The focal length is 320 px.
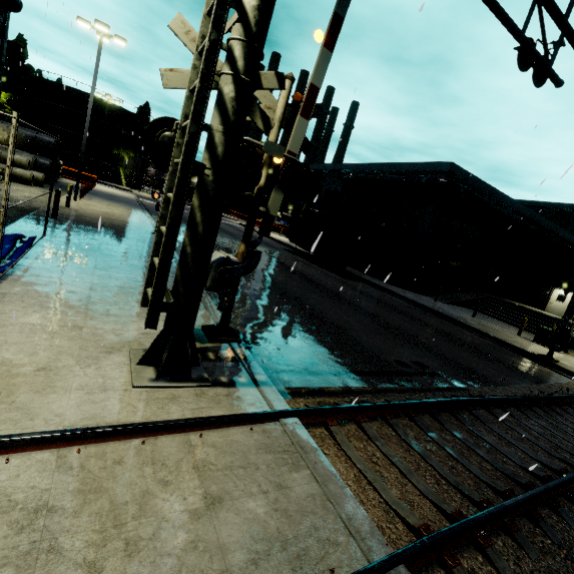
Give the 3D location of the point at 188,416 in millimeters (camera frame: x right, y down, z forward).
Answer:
(-1239, 1641, 4129)

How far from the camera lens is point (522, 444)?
6.29m

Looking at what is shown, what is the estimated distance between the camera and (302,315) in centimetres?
1113

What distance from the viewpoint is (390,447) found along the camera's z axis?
16.2 feet

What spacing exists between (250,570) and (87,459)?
1.82 m

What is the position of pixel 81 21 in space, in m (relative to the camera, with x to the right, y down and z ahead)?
(-11.21, -14.53, 17.75)

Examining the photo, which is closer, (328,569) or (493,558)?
(328,569)

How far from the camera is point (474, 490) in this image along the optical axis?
14.8 ft

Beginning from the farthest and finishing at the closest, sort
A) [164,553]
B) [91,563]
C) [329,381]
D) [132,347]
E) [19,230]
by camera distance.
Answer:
[19,230], [329,381], [132,347], [164,553], [91,563]

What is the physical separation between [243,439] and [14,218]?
13232mm

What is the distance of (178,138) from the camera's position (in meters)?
4.43

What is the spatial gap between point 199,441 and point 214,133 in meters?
3.78

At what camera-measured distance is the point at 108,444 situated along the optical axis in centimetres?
338

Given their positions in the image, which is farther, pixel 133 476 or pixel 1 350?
pixel 1 350

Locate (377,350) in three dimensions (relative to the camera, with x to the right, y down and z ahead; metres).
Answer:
(2.78, 1.94, 9.76)

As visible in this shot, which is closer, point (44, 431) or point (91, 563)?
point (91, 563)

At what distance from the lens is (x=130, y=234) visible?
14862mm

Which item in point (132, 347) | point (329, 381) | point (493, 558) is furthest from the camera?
point (329, 381)

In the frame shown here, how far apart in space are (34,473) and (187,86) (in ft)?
15.0

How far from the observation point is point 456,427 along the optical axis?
6179mm

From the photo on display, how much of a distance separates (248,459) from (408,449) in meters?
2.76

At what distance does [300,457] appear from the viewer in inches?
156

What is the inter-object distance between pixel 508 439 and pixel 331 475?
468cm
